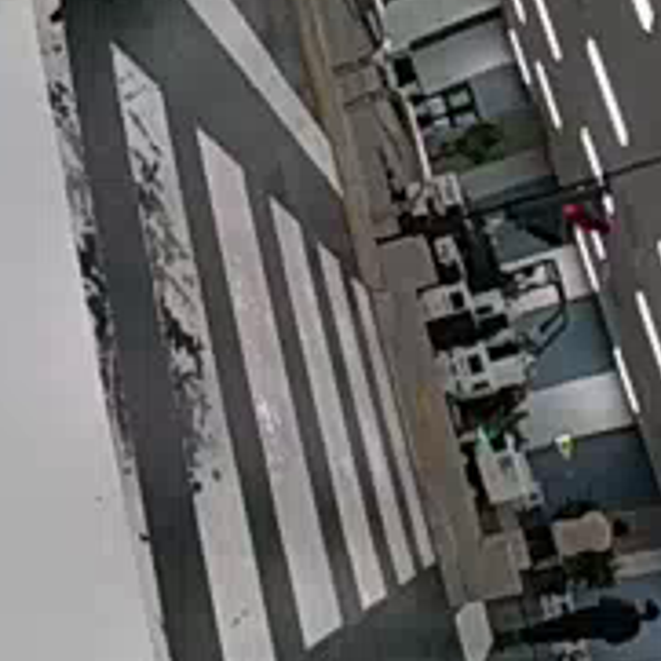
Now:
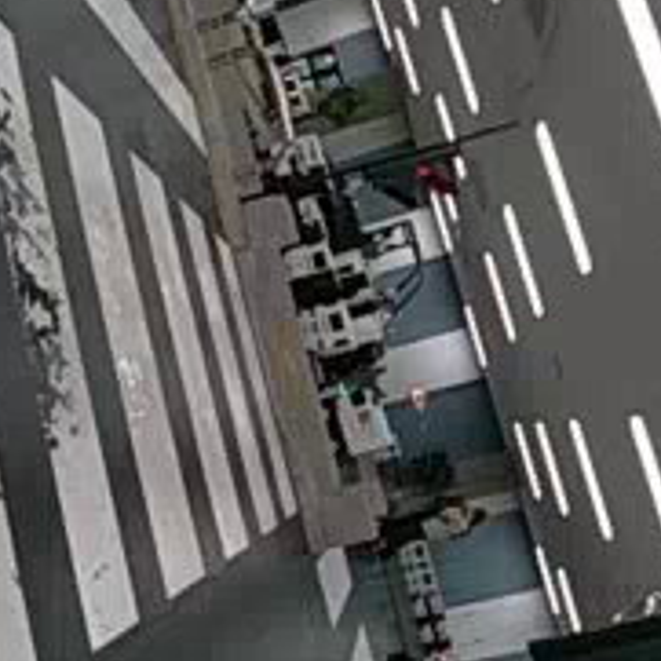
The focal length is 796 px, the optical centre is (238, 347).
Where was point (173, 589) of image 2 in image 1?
[311, 640]
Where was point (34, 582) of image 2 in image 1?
[181, 627]
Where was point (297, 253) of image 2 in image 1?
[434, 294]
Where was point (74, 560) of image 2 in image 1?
[215, 605]
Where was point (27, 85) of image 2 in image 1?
[174, 138]
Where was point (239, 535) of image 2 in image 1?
[376, 585]
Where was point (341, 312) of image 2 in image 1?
[480, 354]
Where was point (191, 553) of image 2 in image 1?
[329, 602]
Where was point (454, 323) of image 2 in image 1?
[602, 365]
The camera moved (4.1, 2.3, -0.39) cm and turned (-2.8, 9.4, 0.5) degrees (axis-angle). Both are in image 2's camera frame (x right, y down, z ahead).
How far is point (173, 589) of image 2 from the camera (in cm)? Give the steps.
Match in image 1: (311, 640)
Lens distortion: small
Corrected for the turn = (311, 640) rotated by (2.8, -9.4, -0.5) degrees = (182, 596)
Parallax in x = 182 - 173 = 9 px, too small to triangulate
Estimated depth ~ 313.8 cm
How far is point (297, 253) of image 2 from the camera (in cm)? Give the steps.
Match in image 1: (434, 294)
Lens distortion: small
Corrected for the turn = (434, 294) rotated by (2.8, -9.4, -0.5) degrees = (300, 255)
Parallax in x = 300 - 297 = 3 px, too small to triangulate
Estimated depth ~ 932.0 cm
